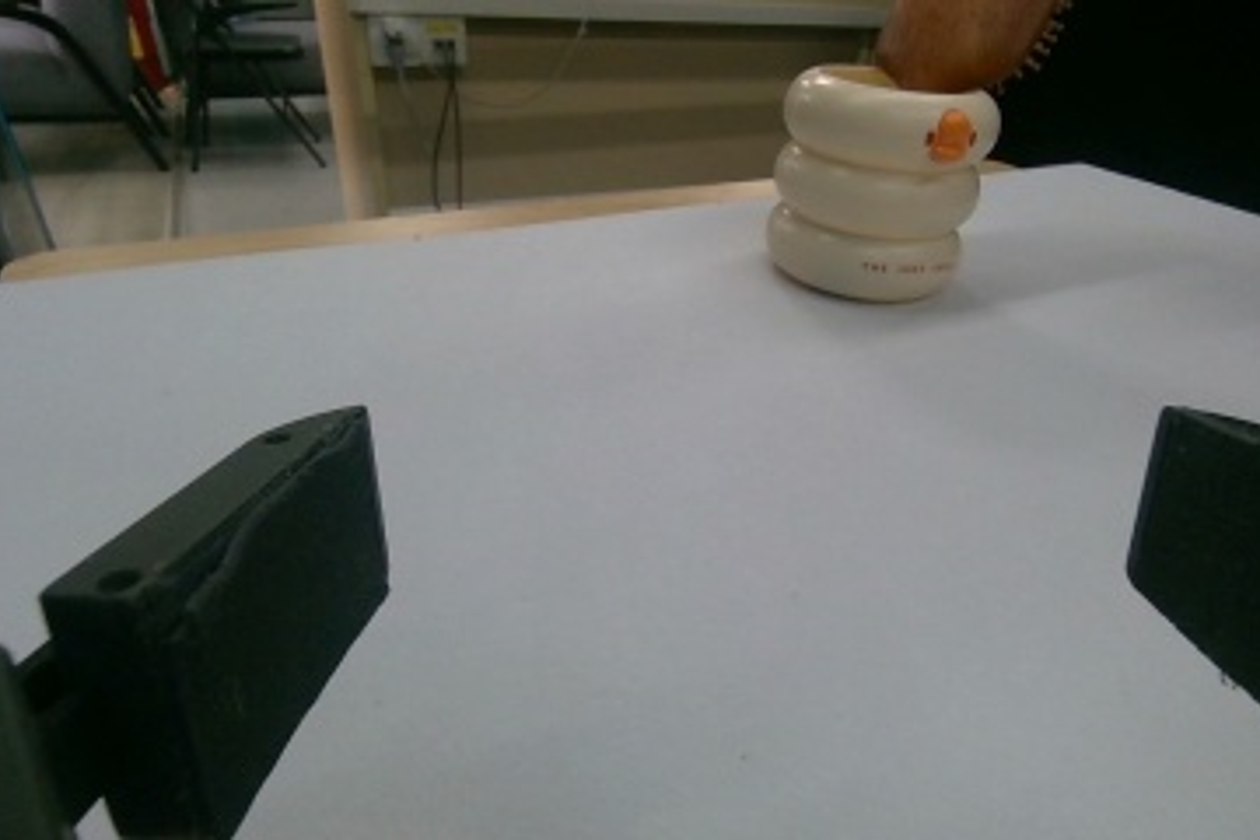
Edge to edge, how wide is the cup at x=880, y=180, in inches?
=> 3.8 inches.
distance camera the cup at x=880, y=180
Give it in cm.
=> 35.3 centimetres.
